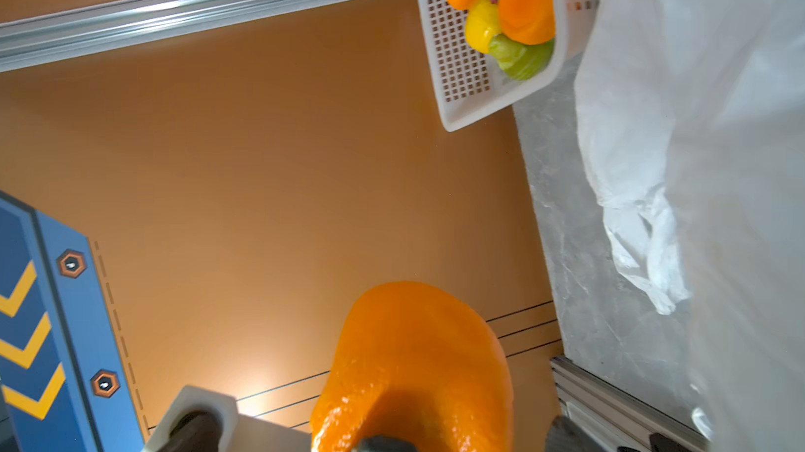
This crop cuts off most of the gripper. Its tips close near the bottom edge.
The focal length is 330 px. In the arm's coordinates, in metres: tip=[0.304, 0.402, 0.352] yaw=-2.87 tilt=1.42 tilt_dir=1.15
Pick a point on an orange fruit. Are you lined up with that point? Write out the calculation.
Orange fruit: pixel (418, 385)
Spot straight below the gripper: (399, 427)
Error right in the image: about -0.009 m, ignoring height (the point only appears right of the landing spot because of the viewpoint)
Error up in the image: about 0.002 m
Image right, in the arm's axes = (cos(yaw), sin(yaw)) = (cos(-2.87), sin(-2.87)) = (-0.963, -0.268)
Image up, in the arm's axes = (-sin(yaw), cos(yaw)) = (0.268, -0.963)
Move = error right * image right + error up * image up = -0.009 * (-0.963, -0.268) + 0.002 * (0.268, -0.963) = (0.009, 0.000) m
New position = tip + move = (0.304, 0.402) + (0.009, 0.000) = (0.313, 0.402) m
Length of the move = sqrt(0.009^2 + 0.000^2) = 0.009 m
Lined up (within 0.02 m)? 0.009 < 0.02, so yes
